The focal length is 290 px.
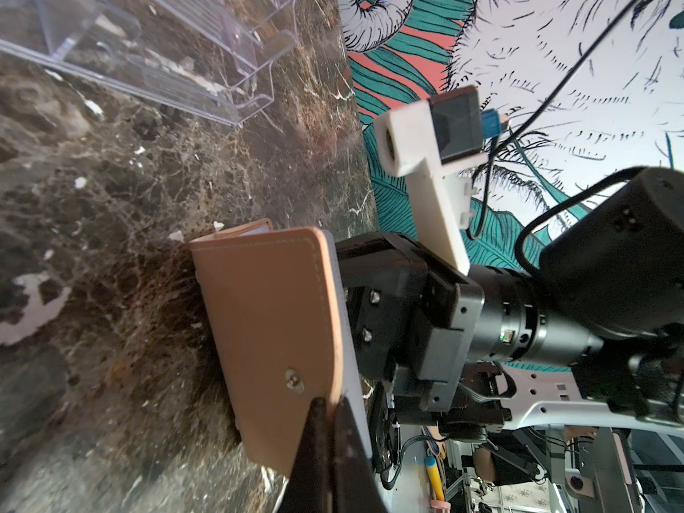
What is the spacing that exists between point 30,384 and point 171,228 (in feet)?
0.224

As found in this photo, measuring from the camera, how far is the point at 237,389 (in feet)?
0.438

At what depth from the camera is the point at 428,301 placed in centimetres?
14.9

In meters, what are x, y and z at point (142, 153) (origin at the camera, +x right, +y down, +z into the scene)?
(-0.086, -0.042, 0.119)

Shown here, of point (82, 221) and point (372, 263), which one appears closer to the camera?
point (82, 221)

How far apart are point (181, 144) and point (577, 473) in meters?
1.023

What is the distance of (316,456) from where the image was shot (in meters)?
0.069

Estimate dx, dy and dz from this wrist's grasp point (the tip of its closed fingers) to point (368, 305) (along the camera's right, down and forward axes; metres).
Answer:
(0.018, -0.025, 0.054)

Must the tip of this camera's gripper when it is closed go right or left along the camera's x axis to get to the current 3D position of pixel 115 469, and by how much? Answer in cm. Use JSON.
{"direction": "left", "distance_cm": 7.2}

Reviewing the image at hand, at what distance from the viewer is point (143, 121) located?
12.1 cm

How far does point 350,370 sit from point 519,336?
0.124m

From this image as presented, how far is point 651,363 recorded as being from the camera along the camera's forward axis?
17.3cm

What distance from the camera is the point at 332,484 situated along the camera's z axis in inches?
2.57

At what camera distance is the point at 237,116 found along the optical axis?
18.4 centimetres

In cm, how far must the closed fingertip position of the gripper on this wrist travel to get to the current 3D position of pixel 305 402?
1.1

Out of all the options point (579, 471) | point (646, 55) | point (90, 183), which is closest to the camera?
point (90, 183)

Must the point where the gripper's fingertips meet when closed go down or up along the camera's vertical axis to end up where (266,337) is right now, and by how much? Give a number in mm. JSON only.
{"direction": "up", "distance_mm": 20}

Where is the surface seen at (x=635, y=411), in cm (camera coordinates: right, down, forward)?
(17.4, 8.6, 18.3)

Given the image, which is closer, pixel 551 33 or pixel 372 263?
pixel 372 263

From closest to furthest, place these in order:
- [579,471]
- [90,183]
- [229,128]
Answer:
1. [90,183]
2. [229,128]
3. [579,471]

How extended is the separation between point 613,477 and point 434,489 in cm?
35.4

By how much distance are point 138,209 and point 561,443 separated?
960 mm

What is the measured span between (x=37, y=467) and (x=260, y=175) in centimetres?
16.9

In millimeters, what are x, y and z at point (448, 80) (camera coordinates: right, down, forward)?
(210, -329, 577)

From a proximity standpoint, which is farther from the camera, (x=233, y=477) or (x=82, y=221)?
(x=233, y=477)

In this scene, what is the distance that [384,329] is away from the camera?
15.3 centimetres

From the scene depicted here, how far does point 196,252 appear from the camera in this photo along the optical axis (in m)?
0.125
